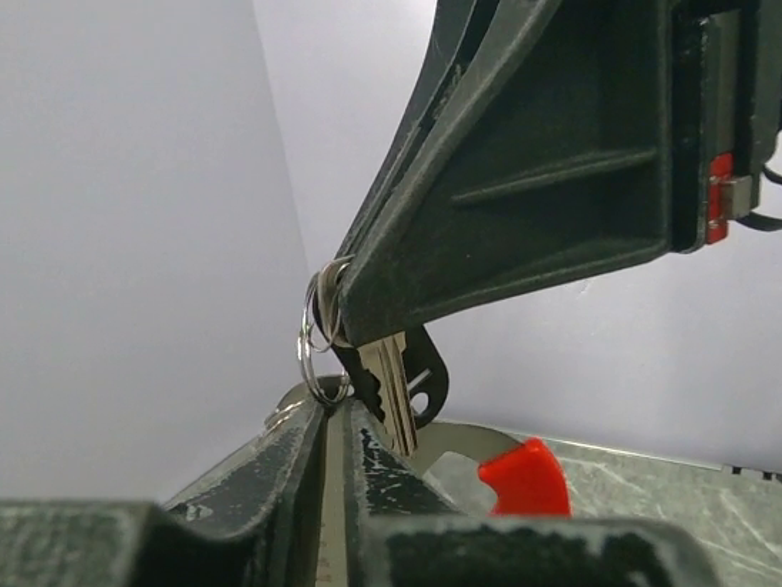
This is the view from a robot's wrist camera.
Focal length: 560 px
Question: Seen from the reverse side of a transparent slide of this photo, which side of the silver key at pixel (380,356) is the red clip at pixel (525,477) on: left or right?
Answer: left

Question: To give the silver key at pixel (380,356) more sideways clearance from the red clip, which way should the silver key at pixel (380,356) be slid in the image, left or right?
Answer: left

